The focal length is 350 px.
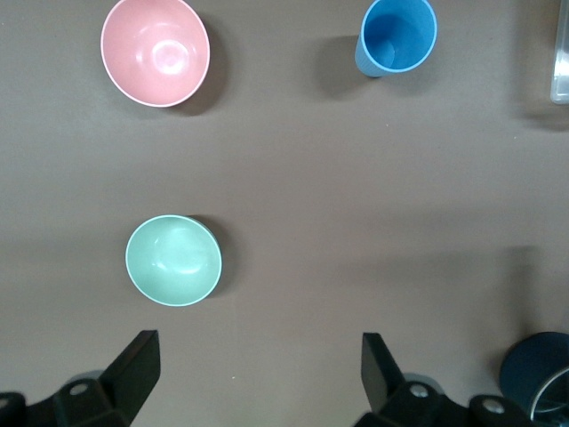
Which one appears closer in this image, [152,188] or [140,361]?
[140,361]

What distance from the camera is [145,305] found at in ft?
1.811

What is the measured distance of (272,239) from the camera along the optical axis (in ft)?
1.733

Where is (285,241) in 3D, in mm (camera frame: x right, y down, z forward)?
(-1, 41, 529)

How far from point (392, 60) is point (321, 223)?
25.0cm

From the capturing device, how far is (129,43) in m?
0.447

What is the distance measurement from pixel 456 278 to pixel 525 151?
8.46 inches

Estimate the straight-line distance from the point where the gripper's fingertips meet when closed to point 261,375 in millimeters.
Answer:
466

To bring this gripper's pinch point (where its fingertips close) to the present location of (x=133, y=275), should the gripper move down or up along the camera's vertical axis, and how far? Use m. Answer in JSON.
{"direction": "down", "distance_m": 0.027}

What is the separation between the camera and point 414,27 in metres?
0.405

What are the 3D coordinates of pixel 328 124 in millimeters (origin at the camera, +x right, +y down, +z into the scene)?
(60, -129, 493)

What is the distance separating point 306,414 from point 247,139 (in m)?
0.475

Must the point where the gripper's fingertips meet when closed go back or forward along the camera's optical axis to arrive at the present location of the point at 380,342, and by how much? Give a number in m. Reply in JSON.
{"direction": "back", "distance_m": 0.026}

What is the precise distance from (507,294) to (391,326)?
0.628 feet

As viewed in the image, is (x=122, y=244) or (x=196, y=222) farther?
(x=122, y=244)

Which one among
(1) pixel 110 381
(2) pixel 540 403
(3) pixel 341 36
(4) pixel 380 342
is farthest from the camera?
(2) pixel 540 403

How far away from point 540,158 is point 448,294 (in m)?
0.244

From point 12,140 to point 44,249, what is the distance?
16.7cm

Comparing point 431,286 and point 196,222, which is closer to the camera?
point 196,222

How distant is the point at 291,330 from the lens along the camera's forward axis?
1.839ft

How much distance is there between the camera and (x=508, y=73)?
1.570 feet

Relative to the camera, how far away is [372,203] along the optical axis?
51.6cm

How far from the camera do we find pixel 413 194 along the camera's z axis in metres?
0.514

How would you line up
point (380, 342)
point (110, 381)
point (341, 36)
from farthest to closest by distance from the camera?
point (341, 36) → point (380, 342) → point (110, 381)

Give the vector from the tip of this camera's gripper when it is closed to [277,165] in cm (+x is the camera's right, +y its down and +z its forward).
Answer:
(-0.2, -13.3, 34.1)

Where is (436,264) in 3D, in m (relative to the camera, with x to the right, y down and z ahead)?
(0.235, 0.078, 0.537)

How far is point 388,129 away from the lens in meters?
0.494
